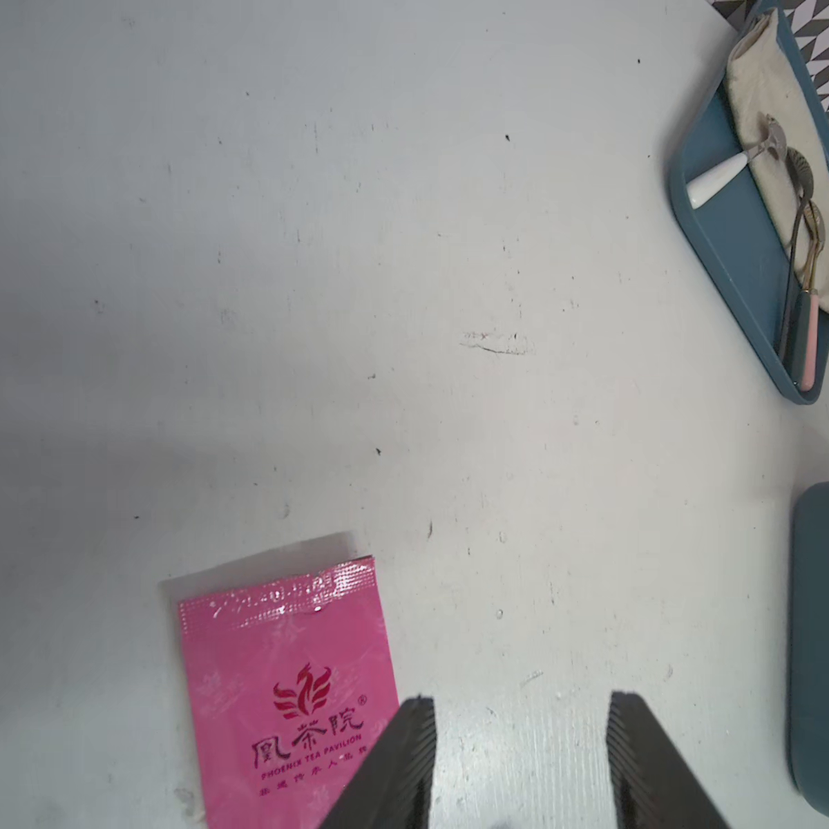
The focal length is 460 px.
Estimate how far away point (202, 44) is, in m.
0.16
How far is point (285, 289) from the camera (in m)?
0.16
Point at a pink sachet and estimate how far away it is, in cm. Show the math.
Pixel: (288, 660)
Edges: (192, 714), (394, 685)
Apparent span = sqrt((394 - 192)^2 + (714 - 685)^2) = 204 px
Real span ≈ 6.0 cm
Distance from the camera = focal length * real span / apparent span = 460 * 6.0 / 204 = 13.5 cm
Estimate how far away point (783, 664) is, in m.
0.34
